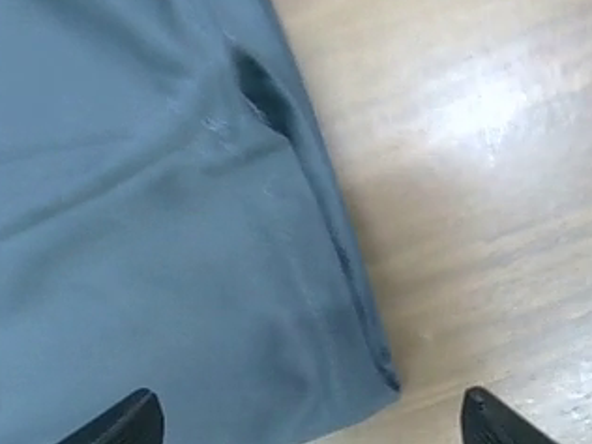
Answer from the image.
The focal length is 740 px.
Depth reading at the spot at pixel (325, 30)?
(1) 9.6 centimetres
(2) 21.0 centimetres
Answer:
2
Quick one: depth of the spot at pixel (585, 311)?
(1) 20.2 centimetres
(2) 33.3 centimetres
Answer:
1
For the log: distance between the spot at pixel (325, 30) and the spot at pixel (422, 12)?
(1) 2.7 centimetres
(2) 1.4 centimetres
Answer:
1
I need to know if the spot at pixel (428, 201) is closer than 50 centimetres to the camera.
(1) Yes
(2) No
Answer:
1
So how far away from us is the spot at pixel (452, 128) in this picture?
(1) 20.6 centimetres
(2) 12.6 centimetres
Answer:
1
